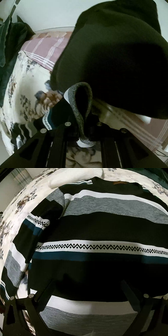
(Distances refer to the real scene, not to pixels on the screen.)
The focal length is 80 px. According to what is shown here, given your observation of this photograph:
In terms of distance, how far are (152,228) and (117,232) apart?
0.333 feet

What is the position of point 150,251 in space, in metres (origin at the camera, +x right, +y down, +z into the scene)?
(0.138, -0.002, 0.121)

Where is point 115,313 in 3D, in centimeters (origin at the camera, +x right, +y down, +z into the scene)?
(5.9, 11.8, 10.8)

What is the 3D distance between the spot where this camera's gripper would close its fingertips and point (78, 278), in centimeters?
1.9

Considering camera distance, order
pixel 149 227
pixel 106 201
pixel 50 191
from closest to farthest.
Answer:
pixel 149 227 < pixel 106 201 < pixel 50 191

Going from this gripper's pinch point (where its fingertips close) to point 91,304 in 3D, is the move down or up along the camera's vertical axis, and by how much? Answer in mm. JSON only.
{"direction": "down", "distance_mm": 58}

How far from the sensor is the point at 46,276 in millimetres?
148

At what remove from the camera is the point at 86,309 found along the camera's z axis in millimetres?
119

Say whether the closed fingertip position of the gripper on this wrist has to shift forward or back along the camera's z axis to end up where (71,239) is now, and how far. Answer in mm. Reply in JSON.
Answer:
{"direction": "forward", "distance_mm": 28}

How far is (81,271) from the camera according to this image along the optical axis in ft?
0.453

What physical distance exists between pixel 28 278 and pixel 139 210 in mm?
340

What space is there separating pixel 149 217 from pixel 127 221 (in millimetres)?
81

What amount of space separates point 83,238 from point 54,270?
87 millimetres

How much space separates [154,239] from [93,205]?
0.554 ft

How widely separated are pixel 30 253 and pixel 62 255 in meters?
0.093

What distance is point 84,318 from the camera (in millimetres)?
113

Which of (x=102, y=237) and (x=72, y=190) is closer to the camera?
(x=102, y=237)

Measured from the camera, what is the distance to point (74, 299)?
12.8 cm

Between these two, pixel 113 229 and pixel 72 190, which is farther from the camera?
pixel 72 190

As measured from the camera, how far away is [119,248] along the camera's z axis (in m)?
0.136

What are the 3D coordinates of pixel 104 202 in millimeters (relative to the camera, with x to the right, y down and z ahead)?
(51, -130, 172)

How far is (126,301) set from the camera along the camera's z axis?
11.1 cm

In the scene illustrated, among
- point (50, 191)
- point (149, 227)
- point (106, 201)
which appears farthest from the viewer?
point (50, 191)

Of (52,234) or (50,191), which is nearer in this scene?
(52,234)

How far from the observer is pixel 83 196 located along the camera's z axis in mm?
188

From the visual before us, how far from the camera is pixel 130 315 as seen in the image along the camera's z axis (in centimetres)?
9.9

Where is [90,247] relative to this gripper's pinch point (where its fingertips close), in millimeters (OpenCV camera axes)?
(5, -47, 17)
